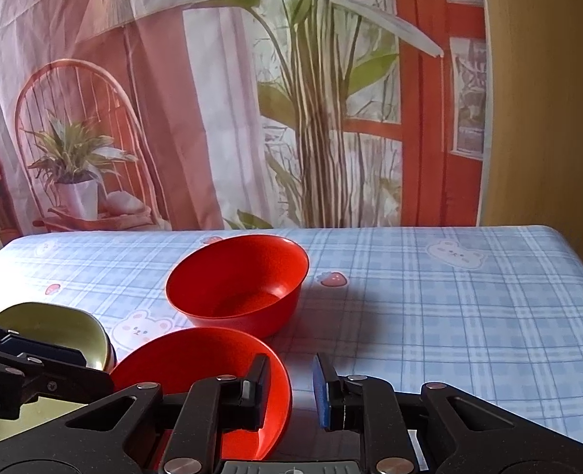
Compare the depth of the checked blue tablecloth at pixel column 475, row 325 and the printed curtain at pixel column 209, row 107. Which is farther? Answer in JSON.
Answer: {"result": "printed curtain"}
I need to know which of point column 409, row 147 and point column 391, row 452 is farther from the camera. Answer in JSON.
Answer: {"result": "point column 409, row 147"}
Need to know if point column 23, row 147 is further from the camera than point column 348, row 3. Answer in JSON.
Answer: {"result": true}
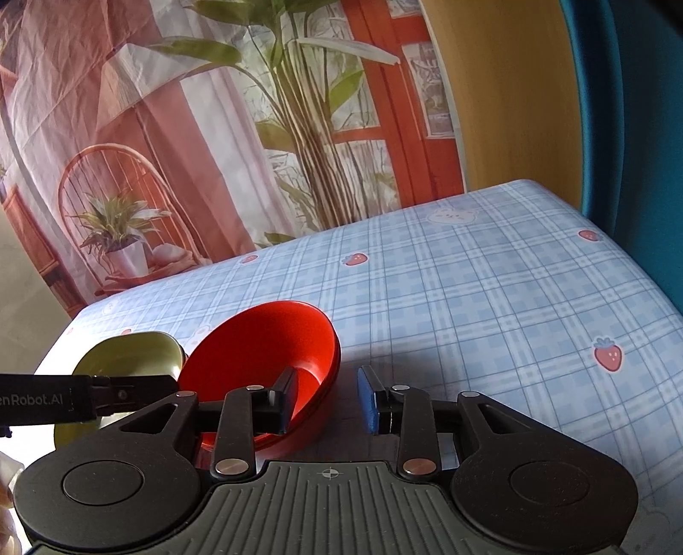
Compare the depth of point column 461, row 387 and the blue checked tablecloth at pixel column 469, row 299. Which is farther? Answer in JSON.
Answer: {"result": "blue checked tablecloth at pixel column 469, row 299"}
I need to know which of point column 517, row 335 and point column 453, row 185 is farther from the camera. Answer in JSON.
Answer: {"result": "point column 453, row 185"}
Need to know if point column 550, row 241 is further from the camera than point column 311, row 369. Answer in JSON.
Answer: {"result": true}
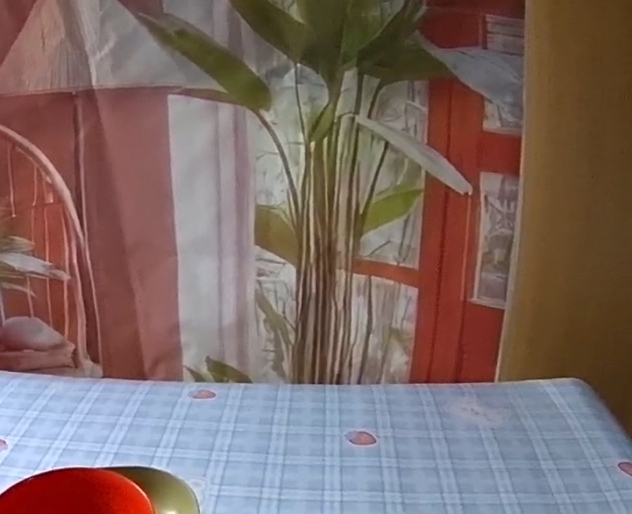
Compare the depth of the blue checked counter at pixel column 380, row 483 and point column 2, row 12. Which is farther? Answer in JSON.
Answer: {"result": "point column 2, row 12"}
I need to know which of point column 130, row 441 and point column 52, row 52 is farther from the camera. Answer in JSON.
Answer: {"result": "point column 52, row 52"}
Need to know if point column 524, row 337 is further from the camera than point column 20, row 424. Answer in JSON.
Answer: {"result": true}
